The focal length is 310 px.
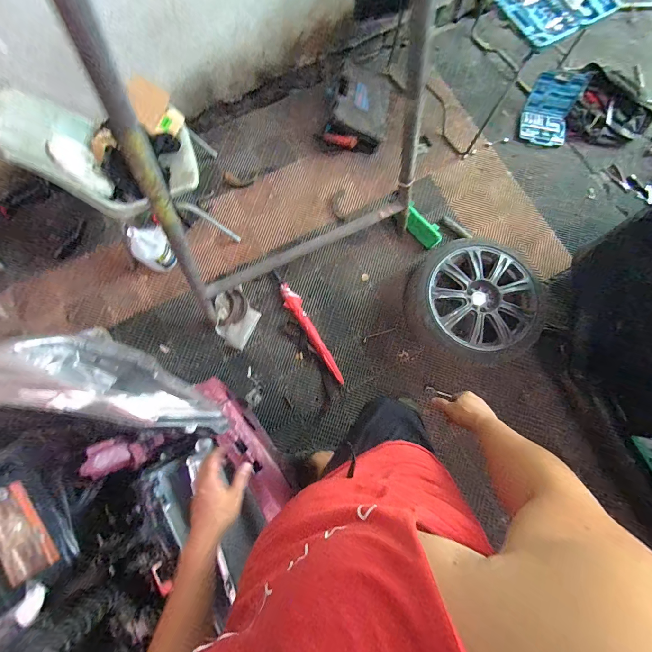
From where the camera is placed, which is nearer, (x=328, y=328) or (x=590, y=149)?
(x=328, y=328)

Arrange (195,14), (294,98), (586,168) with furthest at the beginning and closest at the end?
(294,98), (586,168), (195,14)

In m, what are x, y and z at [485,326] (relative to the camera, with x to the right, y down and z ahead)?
(0.688, 0.003, 1.339)

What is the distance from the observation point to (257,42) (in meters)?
1.730

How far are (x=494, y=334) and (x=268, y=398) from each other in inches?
41.71

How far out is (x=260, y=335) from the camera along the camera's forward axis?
1536 mm

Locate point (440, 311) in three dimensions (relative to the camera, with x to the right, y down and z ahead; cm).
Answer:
(50.6, -6.6, 137.6)

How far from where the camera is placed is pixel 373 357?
5.046ft

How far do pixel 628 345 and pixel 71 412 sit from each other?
1689 mm

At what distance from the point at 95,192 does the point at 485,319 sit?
1.721 metres

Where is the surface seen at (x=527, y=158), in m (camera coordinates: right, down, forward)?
(1.153, -0.963, 1.783)

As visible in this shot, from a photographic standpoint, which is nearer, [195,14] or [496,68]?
[195,14]

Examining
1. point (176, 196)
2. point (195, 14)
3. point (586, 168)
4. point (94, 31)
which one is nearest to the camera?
point (94, 31)

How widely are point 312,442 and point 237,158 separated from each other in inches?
62.00

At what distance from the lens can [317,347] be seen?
148.0 cm

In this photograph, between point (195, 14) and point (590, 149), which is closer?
point (195, 14)

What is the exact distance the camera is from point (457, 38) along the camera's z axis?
189.8 centimetres

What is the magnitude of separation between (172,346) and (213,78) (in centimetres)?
150.2

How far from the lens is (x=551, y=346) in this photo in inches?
57.33

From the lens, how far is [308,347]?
1527 mm

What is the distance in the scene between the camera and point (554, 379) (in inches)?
56.03

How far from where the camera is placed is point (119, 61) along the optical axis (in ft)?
4.424

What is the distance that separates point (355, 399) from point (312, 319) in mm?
444
